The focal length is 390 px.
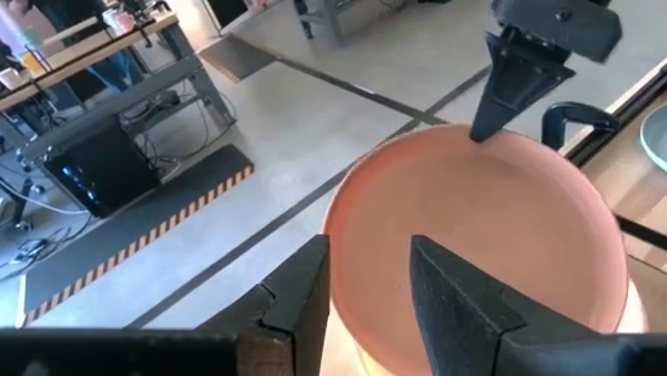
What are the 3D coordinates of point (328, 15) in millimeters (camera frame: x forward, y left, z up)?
(3377, 40, 1490)

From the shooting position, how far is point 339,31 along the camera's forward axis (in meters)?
3.511

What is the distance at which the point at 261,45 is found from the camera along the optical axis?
4.136 metres

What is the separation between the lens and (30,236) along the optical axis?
2685mm

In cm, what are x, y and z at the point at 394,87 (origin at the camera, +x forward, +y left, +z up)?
(266.2, -41.4, 68.5)

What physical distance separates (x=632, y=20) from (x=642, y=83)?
2392 millimetres

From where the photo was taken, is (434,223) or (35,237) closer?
(434,223)

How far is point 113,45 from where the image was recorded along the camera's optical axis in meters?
2.385

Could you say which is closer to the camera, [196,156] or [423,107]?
[423,107]

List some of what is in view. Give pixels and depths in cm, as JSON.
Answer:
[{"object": "plate", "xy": [481, 242], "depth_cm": 27.0}]

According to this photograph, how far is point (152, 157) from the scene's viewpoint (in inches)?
108.65

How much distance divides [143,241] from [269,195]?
30.23 inches

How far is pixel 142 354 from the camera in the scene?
0.115 ft

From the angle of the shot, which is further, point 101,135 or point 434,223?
point 101,135

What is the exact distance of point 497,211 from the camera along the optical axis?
27.6 centimetres

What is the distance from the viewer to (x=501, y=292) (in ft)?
0.235

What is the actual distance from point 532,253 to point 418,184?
90 mm

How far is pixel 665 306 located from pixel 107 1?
3174 mm
